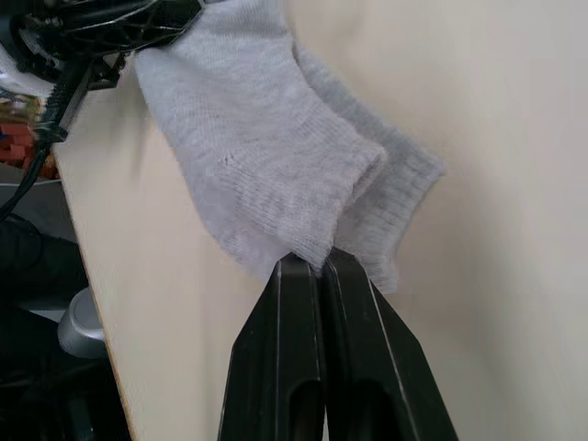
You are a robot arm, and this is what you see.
1. depth of point 386,70
(in centimetres)
about 16.1 cm
2. whats closer to the camera point 96,53 or point 360,160
point 360,160
3. Need the closer of point 187,337 and point 459,244 to the camera.
point 459,244
4. camera to point 62,73 distance pls
(in centimetres)
about 18.3 cm
5. How far away does point 129,20 sit from the point where this was shot, in centimetres?
about 16.5 cm
